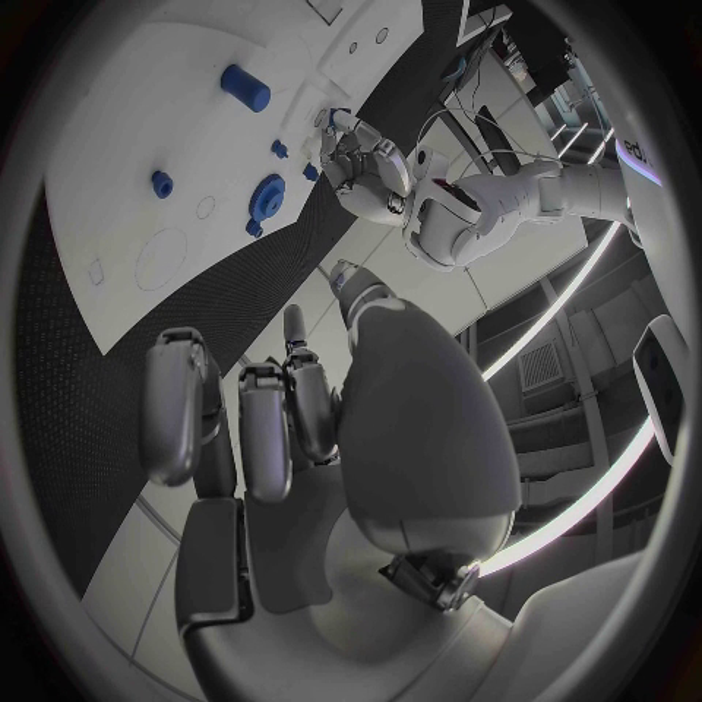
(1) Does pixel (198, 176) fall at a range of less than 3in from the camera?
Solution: No.
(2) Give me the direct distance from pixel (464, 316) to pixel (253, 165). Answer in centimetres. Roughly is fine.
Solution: They're about 163cm apart.
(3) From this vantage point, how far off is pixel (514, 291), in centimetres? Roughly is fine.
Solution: It's roughly 118cm from the lens.
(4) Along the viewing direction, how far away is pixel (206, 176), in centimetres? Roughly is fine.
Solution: Roughly 13cm.
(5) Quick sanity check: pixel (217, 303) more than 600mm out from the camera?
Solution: No.
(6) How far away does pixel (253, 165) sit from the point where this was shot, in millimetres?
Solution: Approximately 179mm.
